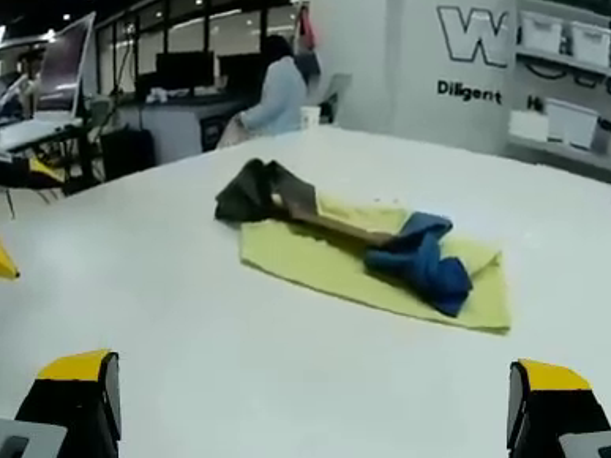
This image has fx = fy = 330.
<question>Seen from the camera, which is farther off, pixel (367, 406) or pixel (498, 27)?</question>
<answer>Pixel (498, 27) sits farther back.</answer>
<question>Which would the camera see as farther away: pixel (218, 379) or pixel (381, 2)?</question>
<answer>Pixel (381, 2) is farther.</answer>
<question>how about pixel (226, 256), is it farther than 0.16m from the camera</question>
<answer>yep</answer>
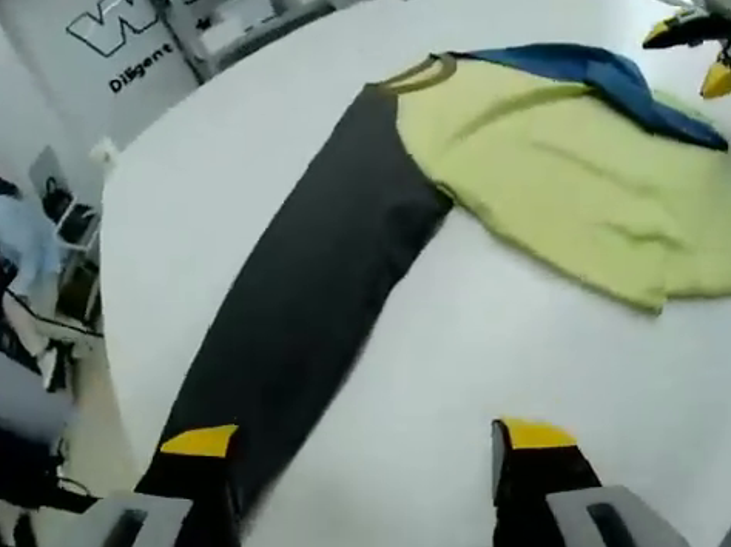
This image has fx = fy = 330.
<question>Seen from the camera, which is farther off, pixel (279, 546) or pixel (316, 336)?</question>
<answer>Pixel (316, 336) sits farther back.</answer>
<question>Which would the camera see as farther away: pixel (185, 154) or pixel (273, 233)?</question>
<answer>Pixel (185, 154) is farther.</answer>
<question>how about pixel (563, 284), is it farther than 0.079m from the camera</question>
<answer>yep</answer>
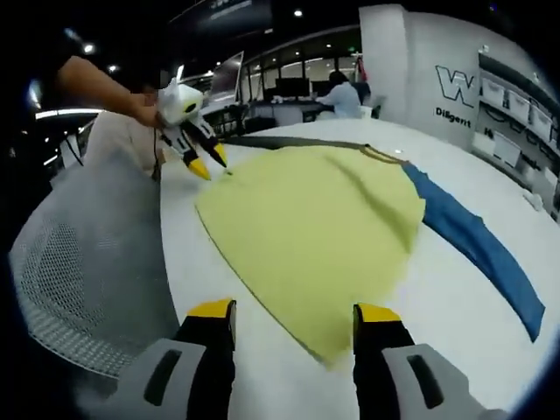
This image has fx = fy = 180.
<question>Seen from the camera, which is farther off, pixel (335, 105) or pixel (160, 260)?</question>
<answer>Pixel (335, 105) sits farther back.</answer>
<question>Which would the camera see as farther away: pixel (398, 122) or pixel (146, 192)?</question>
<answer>Pixel (398, 122) is farther.</answer>
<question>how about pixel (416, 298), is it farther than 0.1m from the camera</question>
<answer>yep</answer>
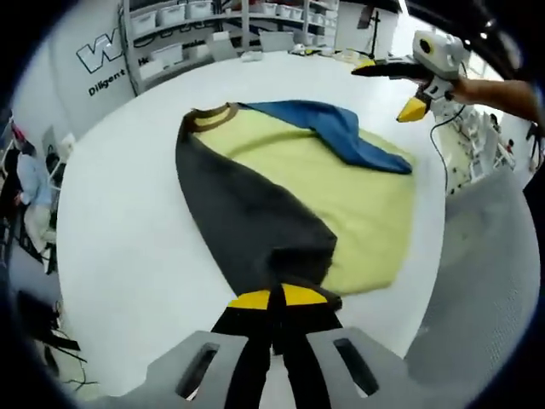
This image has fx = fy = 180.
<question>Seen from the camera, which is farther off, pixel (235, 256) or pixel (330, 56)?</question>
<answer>Pixel (330, 56) sits farther back.</answer>
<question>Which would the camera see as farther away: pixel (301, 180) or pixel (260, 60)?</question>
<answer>Pixel (260, 60) is farther.</answer>
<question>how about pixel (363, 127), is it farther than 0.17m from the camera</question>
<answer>yep</answer>
